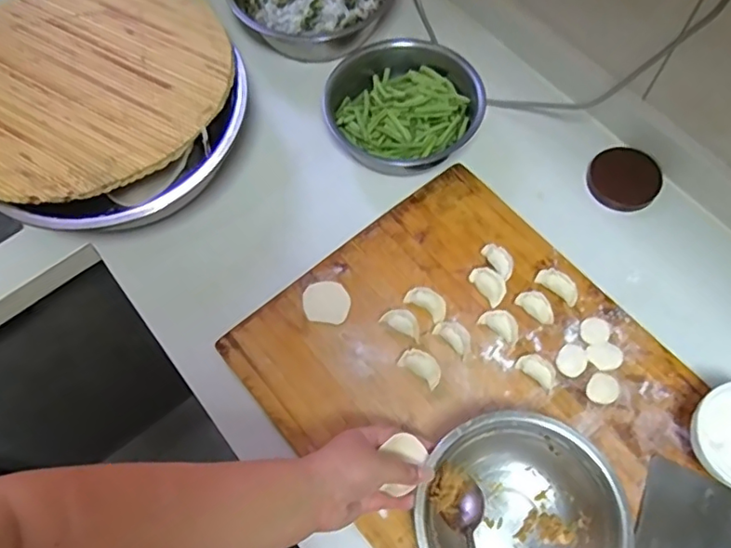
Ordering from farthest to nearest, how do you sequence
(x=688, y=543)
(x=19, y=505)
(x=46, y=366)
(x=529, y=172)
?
(x=46, y=366) > (x=529, y=172) > (x=688, y=543) > (x=19, y=505)

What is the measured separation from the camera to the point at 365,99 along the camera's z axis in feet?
2.338

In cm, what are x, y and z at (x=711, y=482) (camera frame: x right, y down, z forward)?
(32.5, 19.6, 52.9)

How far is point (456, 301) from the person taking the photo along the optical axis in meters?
0.612

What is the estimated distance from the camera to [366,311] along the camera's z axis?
61.1 cm

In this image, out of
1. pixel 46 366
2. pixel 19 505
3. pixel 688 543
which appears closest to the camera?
pixel 19 505

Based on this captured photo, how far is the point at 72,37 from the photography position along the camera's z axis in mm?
691

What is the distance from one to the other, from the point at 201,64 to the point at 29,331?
443 mm

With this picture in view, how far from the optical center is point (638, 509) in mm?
516

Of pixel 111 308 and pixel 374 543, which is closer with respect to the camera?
pixel 374 543

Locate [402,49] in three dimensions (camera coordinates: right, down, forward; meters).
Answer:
(0.046, -0.280, 0.729)

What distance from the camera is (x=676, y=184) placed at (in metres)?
0.681

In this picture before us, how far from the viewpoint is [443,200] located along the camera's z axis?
668 millimetres

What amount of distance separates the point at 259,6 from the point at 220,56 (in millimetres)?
151

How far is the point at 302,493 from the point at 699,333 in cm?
45.8

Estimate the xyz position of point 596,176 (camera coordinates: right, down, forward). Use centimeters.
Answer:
(27.9, -11.6, 69.7)

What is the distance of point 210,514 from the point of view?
371 millimetres

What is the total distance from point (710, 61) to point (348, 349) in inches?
19.78

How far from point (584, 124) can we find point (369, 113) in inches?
10.37

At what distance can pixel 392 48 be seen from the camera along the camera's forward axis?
0.728 m

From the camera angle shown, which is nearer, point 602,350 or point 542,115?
point 602,350

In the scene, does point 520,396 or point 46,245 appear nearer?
point 520,396

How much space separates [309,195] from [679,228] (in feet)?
1.423
